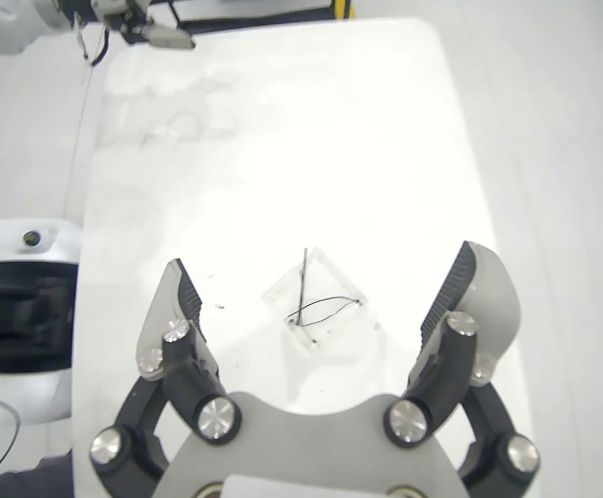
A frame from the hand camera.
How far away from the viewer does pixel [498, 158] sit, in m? 1.097 meters.
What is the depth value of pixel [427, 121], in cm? 38.0 centimeters.
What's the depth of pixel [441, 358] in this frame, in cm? 7.2 centimeters.
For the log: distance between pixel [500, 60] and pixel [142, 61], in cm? 165.3 centimeters.
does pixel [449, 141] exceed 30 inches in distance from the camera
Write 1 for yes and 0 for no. 0
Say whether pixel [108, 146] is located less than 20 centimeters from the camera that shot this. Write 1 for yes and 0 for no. 0
